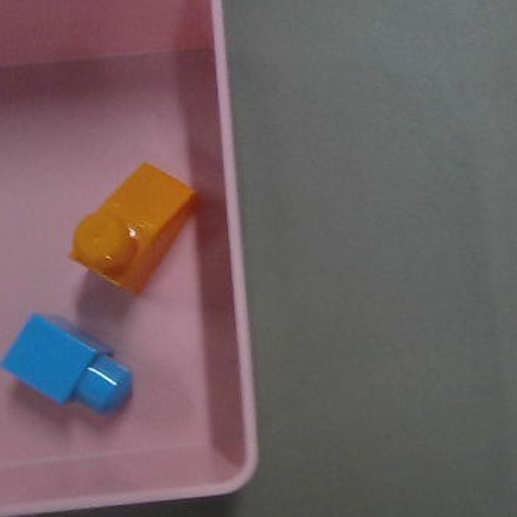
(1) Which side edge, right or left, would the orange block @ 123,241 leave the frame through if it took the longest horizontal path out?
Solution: Right.
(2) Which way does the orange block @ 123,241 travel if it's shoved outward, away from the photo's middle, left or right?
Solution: Left.
